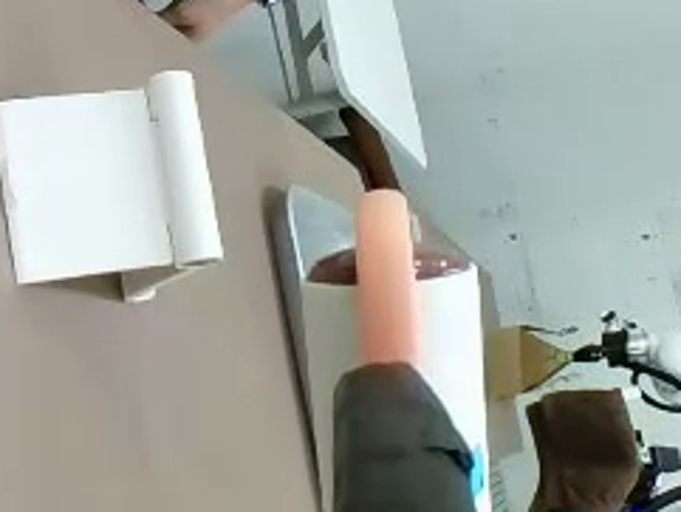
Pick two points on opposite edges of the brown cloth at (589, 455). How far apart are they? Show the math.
Physical size ≈ 11.7 cm
Endpoints: (538, 459), (639, 453)
Size in pixels = √((639 − 538)² + (459 − 453)²) = 101 px
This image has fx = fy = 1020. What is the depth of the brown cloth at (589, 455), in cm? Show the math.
Depth = focal length × physical size ÷ size in pixels = 1020 × 11.7 ÷ 101 = 118.2 cm
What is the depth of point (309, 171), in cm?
109.9
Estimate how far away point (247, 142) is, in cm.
91.1
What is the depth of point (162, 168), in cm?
53.3
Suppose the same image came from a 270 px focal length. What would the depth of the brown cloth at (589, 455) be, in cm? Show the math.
Depth = focal length × physical size ÷ size in pixels = 270 × 11.7 ÷ 101 = 31.3 cm
